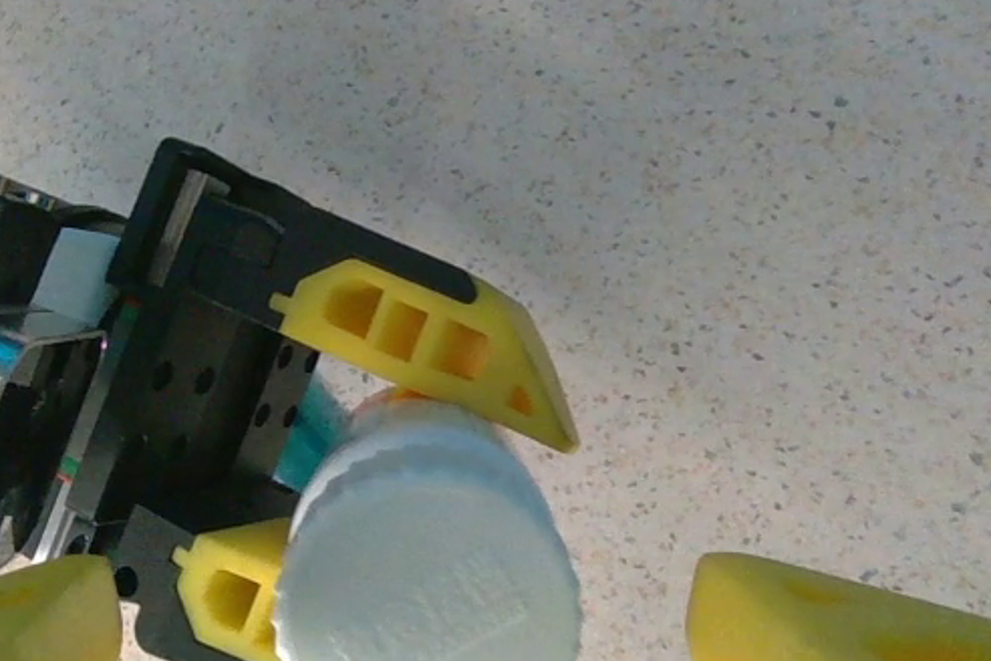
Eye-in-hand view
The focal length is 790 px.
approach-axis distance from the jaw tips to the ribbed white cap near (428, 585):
0.3in.
